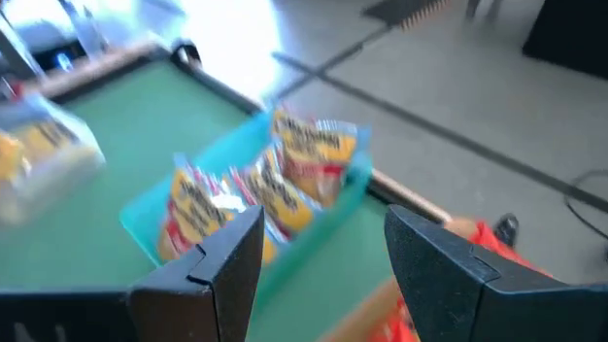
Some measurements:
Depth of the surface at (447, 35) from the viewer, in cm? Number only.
225.6
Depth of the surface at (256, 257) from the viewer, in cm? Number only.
9.0
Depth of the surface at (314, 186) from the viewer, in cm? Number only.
39.2
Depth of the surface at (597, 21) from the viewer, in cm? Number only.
169.1
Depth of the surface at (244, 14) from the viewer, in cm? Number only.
271.5
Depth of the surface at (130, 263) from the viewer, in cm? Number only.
38.4
